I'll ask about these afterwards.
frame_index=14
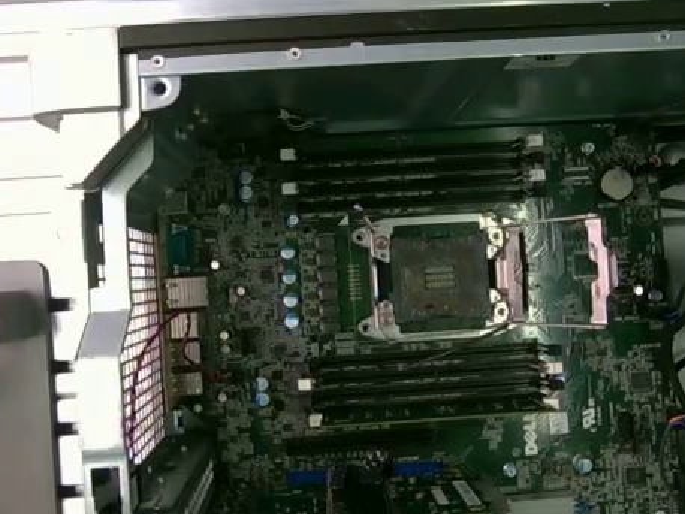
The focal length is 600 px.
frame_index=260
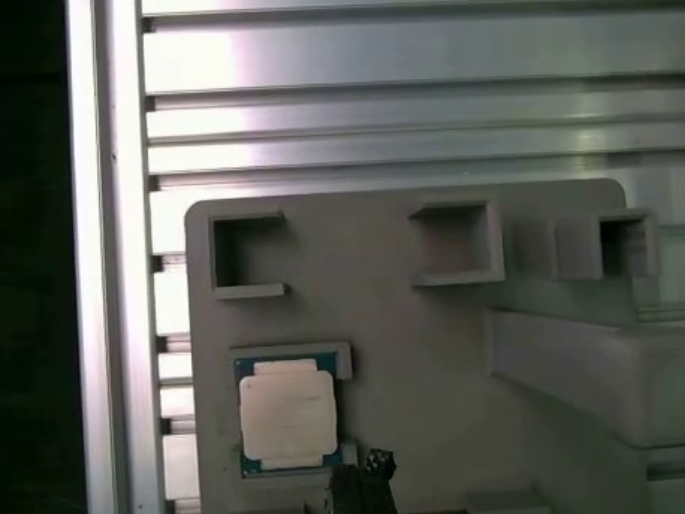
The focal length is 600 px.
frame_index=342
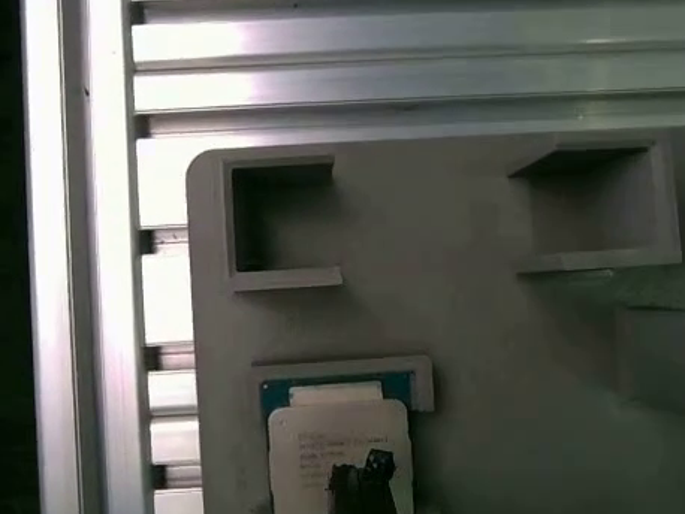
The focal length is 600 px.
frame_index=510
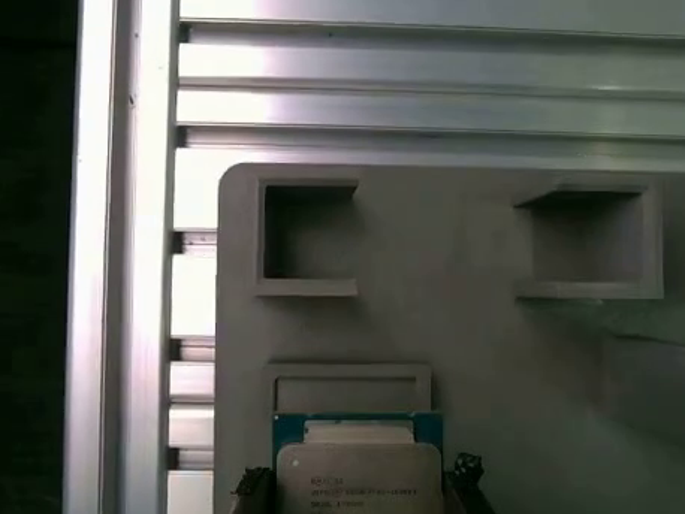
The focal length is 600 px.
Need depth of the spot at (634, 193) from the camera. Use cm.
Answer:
18.7
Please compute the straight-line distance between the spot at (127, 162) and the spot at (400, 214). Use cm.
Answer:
10.4
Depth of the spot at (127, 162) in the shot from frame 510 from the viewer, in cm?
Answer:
22.0
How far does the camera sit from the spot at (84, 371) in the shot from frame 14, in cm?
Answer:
20.6
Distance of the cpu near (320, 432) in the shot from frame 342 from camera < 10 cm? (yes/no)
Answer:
No
